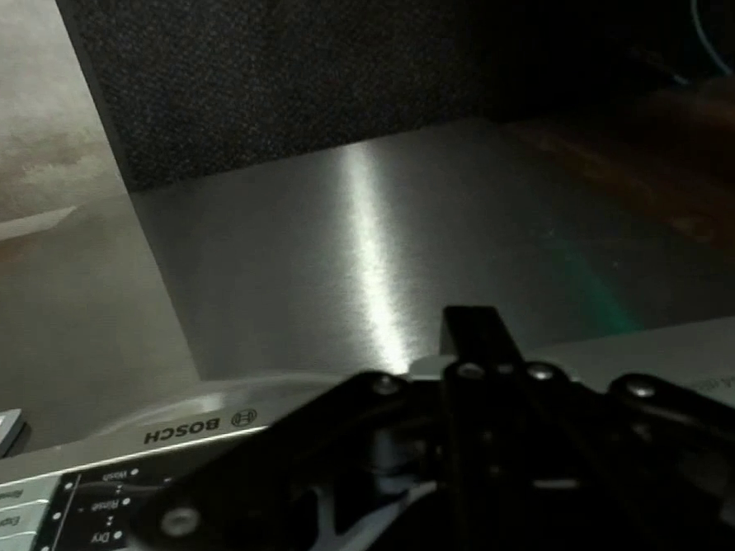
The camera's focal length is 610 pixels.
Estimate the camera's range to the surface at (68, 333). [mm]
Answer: 444 mm
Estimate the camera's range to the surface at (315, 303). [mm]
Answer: 406 mm
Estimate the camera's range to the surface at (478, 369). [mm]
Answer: 130 mm
